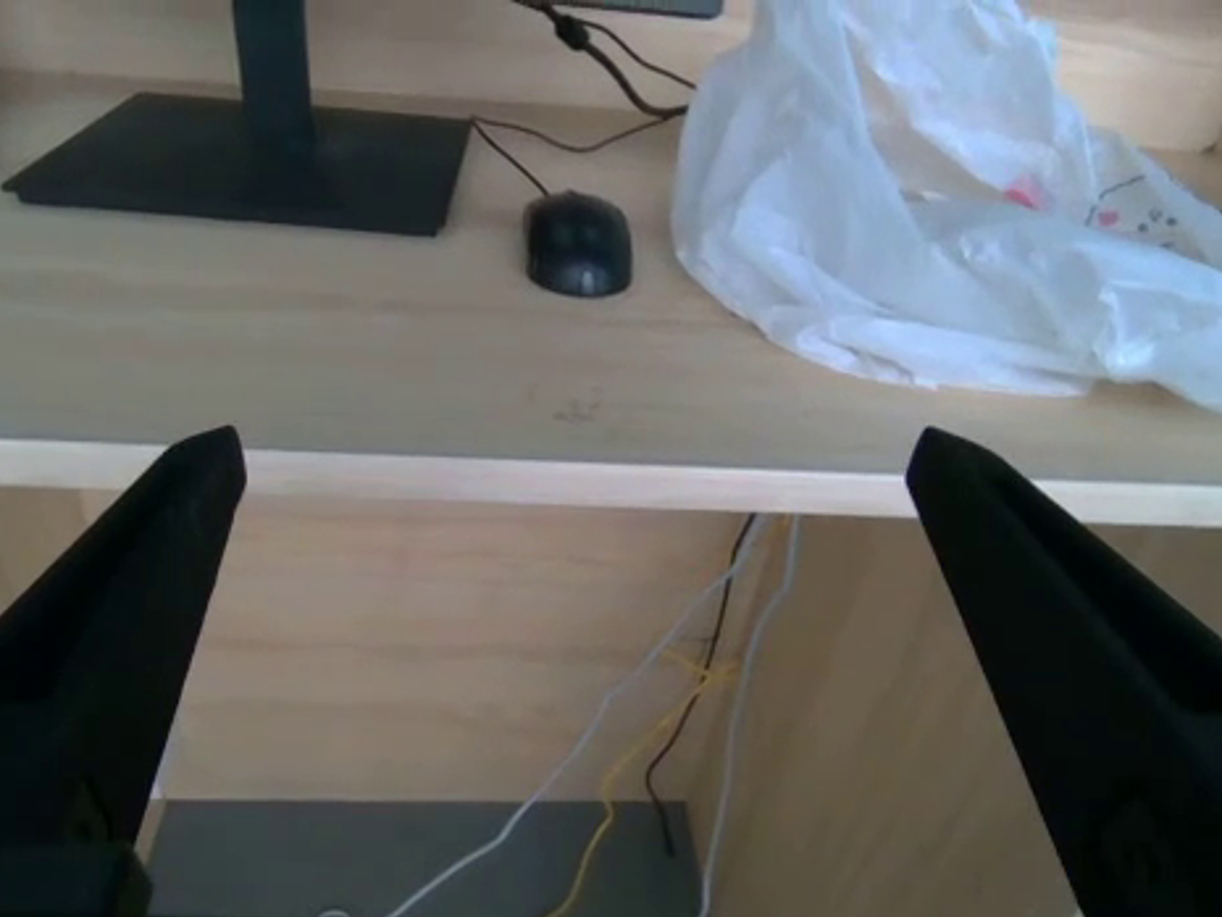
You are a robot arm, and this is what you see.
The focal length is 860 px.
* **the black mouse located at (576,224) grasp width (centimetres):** 5
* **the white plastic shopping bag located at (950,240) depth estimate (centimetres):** 33
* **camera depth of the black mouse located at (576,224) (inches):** 16
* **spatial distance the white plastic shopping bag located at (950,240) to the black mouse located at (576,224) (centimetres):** 16
